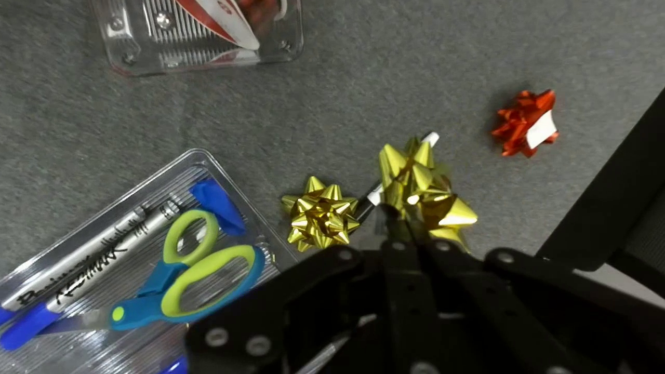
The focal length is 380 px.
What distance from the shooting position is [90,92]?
0.259 m

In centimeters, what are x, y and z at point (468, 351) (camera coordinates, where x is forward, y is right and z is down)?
(8.5, 3.0, 3.6)

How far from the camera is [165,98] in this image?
10.78 inches

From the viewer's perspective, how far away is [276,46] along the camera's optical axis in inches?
8.05

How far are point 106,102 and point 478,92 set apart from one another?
0.303 meters

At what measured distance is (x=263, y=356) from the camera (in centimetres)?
8.7

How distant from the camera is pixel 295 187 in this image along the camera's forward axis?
33.1 centimetres

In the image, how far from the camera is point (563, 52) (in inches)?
14.05

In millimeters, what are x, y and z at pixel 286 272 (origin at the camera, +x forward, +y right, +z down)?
(110, -13, 24)

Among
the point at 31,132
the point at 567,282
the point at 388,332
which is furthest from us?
the point at 31,132

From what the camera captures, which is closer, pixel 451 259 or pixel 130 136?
pixel 451 259

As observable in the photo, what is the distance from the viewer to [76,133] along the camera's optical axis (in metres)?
0.267

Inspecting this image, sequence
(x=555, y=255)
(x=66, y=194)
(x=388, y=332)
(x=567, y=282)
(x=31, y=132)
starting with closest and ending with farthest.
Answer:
(x=388, y=332) < (x=567, y=282) < (x=31, y=132) < (x=66, y=194) < (x=555, y=255)

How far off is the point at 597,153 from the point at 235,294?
415 millimetres

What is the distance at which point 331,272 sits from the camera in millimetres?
110

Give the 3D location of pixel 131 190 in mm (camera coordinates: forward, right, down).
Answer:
(292, -154, 1)

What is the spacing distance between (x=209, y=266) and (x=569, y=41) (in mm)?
371

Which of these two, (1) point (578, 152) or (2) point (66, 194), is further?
(1) point (578, 152)

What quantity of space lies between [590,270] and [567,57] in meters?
0.800

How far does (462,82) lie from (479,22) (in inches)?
1.95

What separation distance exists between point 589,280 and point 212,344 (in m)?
0.103

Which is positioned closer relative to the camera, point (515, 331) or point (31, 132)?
point (515, 331)

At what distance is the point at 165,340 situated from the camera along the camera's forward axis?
33.1 centimetres
